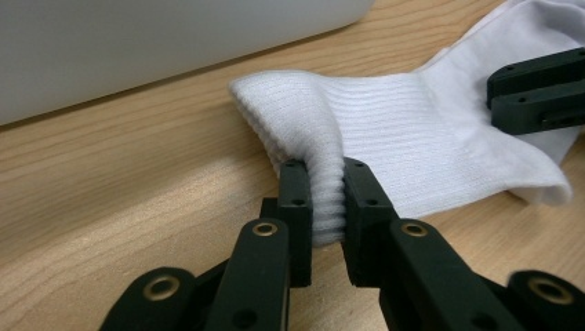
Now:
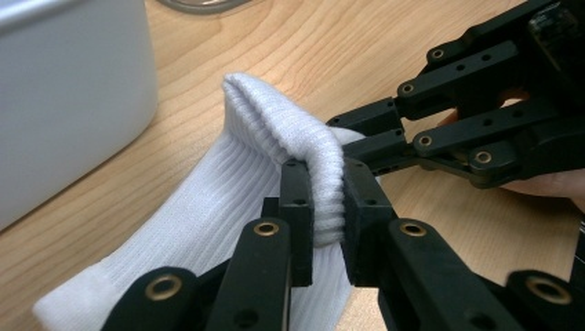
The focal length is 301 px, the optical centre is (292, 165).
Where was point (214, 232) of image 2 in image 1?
hidden
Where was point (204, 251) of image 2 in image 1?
hidden
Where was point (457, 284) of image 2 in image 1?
on the gripper
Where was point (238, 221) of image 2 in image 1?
hidden
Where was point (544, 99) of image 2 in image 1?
out of view
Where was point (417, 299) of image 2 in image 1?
on the gripper
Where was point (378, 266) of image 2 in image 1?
on the gripper
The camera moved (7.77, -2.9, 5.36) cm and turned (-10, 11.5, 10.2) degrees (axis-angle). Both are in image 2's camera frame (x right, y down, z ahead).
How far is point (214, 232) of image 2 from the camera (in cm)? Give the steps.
Match in image 1: hidden, so can't triangulate
Depth by eye ~ 18.8 cm
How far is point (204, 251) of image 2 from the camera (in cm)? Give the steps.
Match in image 1: hidden, so can't triangulate
Depth by eye ~ 18.3 cm
